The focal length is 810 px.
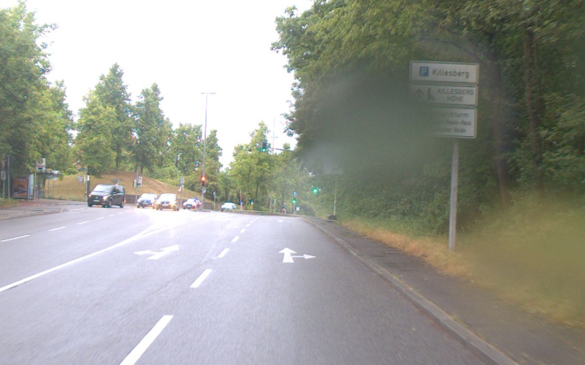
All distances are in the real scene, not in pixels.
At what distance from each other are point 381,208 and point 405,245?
11919mm

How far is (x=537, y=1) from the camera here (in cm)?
1278

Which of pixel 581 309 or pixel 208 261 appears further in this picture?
pixel 208 261

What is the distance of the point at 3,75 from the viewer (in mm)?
43065

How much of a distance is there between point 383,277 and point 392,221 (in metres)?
11.8

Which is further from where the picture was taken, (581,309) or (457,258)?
(457,258)

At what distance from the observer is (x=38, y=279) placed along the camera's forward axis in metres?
13.3

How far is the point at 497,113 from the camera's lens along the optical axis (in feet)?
65.2

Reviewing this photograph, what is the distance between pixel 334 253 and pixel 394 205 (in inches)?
430

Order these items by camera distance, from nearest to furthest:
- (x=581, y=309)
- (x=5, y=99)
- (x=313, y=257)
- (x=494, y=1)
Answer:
(x=581, y=309) → (x=494, y=1) → (x=313, y=257) → (x=5, y=99)

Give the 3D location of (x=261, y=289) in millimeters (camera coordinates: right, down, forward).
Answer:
(-486, 1583, 12491)

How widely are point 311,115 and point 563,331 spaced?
25897mm

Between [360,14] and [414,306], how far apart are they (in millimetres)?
8830

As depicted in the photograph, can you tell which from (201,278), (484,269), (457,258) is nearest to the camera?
(484,269)

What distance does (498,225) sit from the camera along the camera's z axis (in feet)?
64.9

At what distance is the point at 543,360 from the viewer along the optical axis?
22.8 feet

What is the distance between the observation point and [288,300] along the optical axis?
11.3m

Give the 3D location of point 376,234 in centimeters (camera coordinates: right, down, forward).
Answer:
(274, 163, 2630)

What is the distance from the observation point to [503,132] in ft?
65.6

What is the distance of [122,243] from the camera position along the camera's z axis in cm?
2226

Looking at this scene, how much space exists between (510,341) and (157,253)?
41.6 feet

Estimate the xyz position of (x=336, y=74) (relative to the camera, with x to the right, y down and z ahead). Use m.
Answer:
(1.05, -2.47, 19.28)

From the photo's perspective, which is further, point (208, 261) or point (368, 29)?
point (368, 29)
